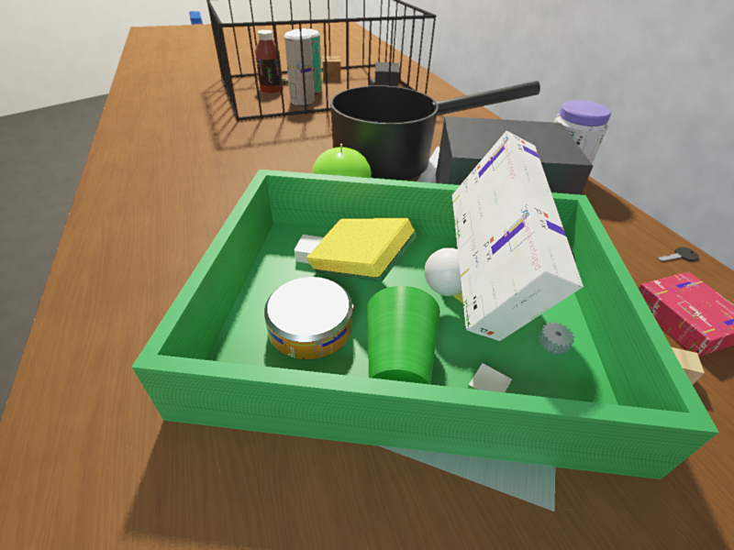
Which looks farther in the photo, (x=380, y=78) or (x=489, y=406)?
(x=380, y=78)

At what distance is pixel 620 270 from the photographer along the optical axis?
38.6 cm

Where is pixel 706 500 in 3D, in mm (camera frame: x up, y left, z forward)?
(-169, -255, 306)

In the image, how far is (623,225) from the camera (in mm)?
577

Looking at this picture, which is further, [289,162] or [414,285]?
[289,162]

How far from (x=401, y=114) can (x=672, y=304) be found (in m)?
0.510

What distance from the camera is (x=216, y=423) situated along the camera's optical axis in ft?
1.098

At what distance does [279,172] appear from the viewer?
0.508m

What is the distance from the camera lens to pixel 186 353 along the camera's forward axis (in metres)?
0.344

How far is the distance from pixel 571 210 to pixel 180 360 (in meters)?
0.450

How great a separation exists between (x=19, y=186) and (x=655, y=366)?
7.791 feet

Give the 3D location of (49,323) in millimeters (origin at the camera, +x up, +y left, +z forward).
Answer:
(-49, 323, 415)

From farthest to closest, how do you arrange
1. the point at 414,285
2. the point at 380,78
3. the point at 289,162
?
the point at 380,78 > the point at 289,162 > the point at 414,285

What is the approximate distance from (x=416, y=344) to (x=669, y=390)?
0.186 meters

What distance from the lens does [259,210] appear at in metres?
0.490

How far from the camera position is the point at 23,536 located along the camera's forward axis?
27.6 centimetres

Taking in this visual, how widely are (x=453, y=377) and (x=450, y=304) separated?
94mm

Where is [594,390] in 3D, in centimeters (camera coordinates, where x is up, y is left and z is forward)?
(-10.5, -20.7, 37.1)

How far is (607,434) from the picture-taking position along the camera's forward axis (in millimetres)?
283

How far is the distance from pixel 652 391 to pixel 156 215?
59.2 centimetres

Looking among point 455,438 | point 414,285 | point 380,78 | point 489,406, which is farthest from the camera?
point 380,78

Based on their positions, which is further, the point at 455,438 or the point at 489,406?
the point at 455,438

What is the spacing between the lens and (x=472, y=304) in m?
0.347
